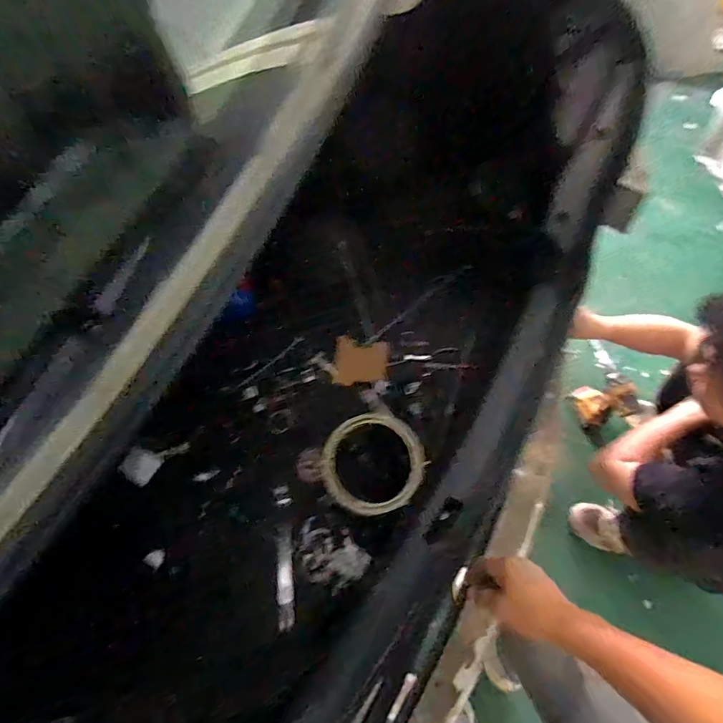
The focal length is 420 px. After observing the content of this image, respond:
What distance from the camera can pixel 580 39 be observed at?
558mm

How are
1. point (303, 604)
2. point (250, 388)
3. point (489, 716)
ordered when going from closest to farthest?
point (303, 604) < point (250, 388) < point (489, 716)

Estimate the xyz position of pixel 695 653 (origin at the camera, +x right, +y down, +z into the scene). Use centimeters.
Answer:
(82.3, 72.1, 104.2)

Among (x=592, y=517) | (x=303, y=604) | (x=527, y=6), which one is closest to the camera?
(x=527, y=6)

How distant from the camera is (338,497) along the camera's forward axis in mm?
661

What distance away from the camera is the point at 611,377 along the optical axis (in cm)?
110.7

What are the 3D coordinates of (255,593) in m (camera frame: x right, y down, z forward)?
(-0.186, 0.407, 0.743)

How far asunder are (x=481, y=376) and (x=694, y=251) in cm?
133.8

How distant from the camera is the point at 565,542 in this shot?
1210 mm

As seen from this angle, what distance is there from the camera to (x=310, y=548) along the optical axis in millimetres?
784

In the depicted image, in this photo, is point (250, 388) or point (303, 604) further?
point (250, 388)

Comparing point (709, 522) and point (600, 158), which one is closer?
point (600, 158)

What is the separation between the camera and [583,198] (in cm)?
67.2

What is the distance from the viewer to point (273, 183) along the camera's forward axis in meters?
0.327

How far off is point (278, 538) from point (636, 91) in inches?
34.87

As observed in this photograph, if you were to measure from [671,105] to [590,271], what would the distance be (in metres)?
1.577

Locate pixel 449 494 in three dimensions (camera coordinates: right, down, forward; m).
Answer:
(0.133, 0.199, 0.635)

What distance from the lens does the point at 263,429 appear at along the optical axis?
2.967ft

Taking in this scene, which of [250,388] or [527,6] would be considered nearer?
[527,6]

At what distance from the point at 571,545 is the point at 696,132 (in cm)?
168.5

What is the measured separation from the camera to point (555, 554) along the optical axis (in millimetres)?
1214

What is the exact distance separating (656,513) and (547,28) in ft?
3.610
